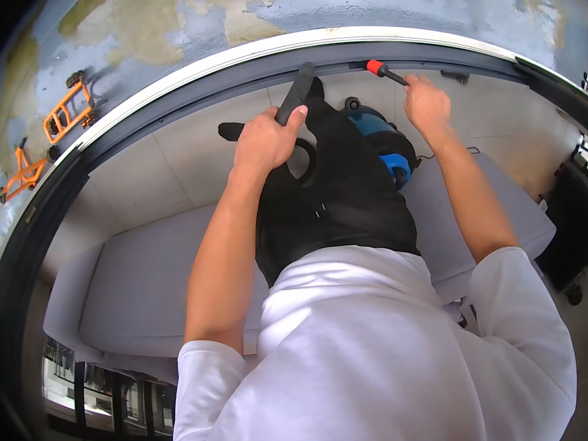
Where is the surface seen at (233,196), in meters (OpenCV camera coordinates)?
(-0.076, -0.030, 0.283)

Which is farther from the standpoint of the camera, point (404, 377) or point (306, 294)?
point (306, 294)

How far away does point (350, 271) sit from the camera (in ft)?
0.92

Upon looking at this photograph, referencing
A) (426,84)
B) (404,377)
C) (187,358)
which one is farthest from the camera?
(426,84)

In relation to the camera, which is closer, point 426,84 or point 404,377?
point 404,377

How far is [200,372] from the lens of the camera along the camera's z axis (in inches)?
8.10

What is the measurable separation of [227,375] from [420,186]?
3.027ft

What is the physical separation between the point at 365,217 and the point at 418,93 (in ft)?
0.83

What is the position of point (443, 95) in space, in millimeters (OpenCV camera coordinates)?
(256, -226, 300)

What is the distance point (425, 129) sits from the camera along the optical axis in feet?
1.04

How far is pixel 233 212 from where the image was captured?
10.97 inches

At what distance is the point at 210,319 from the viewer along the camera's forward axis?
0.26 metres

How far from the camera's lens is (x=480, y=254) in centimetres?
25.1

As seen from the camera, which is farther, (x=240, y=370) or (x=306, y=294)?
(x=306, y=294)

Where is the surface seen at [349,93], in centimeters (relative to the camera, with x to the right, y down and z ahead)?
(24.2, -59.4, 93.3)

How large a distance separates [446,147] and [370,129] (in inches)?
23.35

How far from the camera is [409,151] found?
31.19 inches

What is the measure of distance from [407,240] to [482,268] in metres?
0.18

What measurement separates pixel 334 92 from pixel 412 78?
0.69m

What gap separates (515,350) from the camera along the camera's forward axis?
0.327 feet

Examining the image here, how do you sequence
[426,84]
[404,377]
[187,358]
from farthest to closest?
[426,84] > [187,358] > [404,377]

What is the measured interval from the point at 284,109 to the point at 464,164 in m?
0.30

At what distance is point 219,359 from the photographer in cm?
22.2
